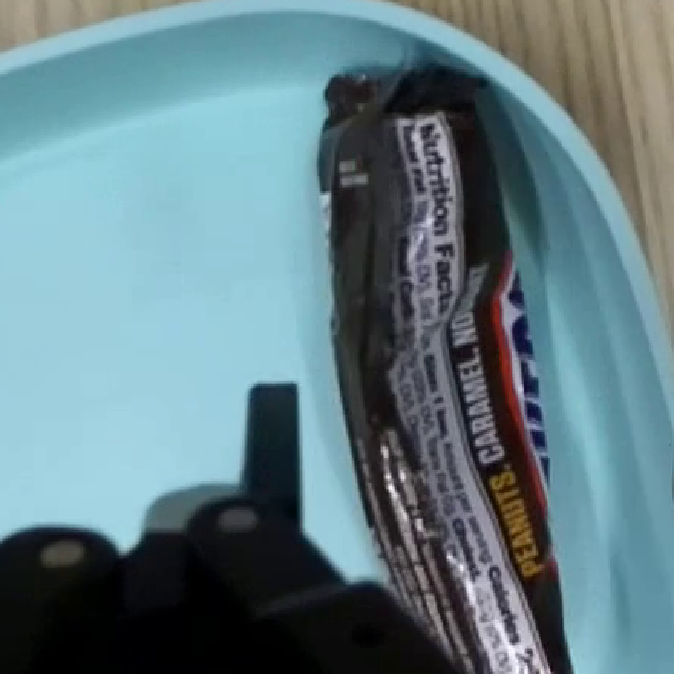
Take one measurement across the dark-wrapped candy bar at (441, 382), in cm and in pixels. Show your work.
Physical size ≈ 3.2 cm
Edge pixels: (342, 396), (529, 370)
Size in the image = √((529 − 342)² + (396 − 370)²) = 189 px
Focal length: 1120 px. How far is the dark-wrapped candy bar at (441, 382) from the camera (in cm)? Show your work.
Depth = focal length × physical size ÷ size in the image = 1120 × 3.2 ÷ 189 = 19.0 cm
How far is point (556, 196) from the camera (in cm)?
21.3
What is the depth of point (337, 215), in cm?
19.5
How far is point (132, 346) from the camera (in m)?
0.239
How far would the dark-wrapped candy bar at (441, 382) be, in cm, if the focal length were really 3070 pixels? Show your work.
Depth = focal length × physical size ÷ size in the image = 3070 × 3.2 ÷ 189 = 52.0 cm
